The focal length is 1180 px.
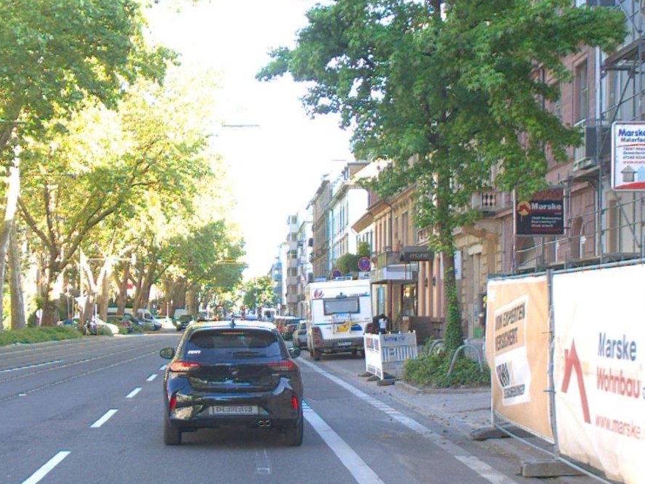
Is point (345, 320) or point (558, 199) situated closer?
point (558, 199)

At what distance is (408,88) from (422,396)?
580cm

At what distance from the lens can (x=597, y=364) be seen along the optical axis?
10673mm

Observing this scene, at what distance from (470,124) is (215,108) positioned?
5070 cm

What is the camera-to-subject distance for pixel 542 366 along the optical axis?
1267 cm

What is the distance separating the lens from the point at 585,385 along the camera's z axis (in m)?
11.1

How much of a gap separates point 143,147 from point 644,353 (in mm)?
65762

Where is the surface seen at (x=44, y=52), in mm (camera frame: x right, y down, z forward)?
(-7990, -5172, 33963)

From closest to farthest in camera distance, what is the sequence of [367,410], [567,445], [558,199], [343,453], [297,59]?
[567,445]
[343,453]
[367,410]
[297,59]
[558,199]

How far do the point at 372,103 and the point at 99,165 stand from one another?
1705 inches

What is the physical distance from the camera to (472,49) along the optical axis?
22.9 meters

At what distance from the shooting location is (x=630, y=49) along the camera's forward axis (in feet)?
81.8

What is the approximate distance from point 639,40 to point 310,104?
736 centimetres

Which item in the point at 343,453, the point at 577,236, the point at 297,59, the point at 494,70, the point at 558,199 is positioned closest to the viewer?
the point at 343,453

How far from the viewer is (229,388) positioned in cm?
1342

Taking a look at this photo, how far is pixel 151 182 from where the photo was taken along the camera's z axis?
7295 centimetres

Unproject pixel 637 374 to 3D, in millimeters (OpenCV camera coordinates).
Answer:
(2512, 1015, 9582)

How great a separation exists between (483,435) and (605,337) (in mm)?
5312

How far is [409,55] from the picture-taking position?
23.2 meters

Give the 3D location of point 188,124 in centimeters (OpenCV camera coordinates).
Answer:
(-824, -690, 7326)

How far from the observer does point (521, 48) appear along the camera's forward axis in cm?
2248

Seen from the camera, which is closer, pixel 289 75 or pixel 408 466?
pixel 408 466
